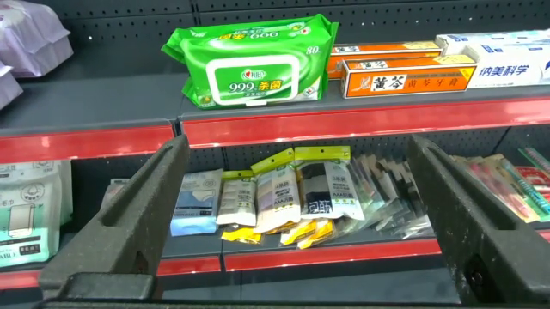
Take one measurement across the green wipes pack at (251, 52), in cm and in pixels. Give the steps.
Real span ≈ 10.5 cm
Edge pixels: (248, 23), (257, 104)
Apparent span = √((257 - 248)² + (104 - 23)²) = 81 px
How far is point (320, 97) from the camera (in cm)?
41.4
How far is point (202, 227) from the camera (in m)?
0.720
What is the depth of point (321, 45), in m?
0.341
